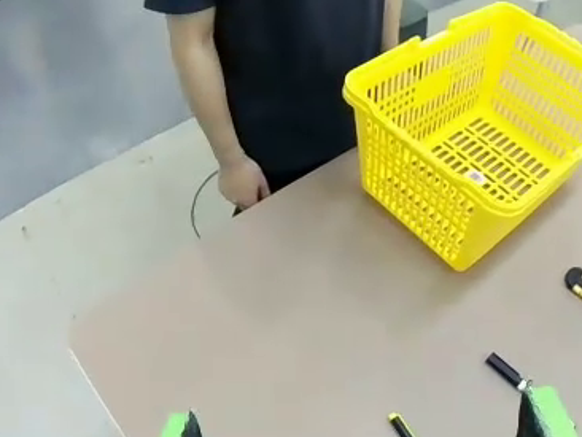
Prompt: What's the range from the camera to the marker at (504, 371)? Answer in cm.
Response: ~62.9 cm

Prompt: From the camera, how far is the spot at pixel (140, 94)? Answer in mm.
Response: ~2301 mm

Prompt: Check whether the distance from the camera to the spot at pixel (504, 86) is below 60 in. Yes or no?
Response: Yes

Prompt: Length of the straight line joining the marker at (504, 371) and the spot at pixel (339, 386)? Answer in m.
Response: ~0.197 m

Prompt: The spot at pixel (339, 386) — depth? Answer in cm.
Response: ~62.8 cm

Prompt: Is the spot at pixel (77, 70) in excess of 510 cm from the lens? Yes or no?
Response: No

